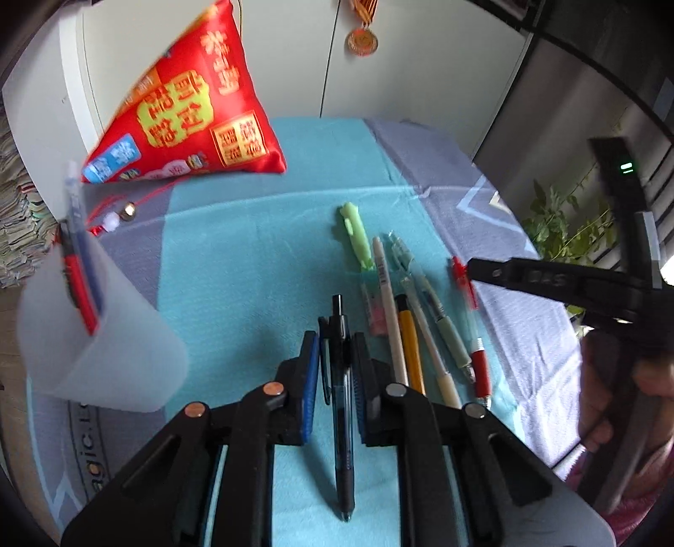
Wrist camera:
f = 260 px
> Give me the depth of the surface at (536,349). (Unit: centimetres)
Close to 18.9 cm.
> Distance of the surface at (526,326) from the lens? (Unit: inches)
Its depth is about 7.9 in.
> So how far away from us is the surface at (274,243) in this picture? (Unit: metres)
It's roughly 0.203 m from the lens.
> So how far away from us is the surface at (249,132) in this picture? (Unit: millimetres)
198 mm.
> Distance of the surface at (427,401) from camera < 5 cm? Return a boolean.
False
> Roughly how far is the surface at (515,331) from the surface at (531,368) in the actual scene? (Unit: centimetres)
Around 4.1 cm.
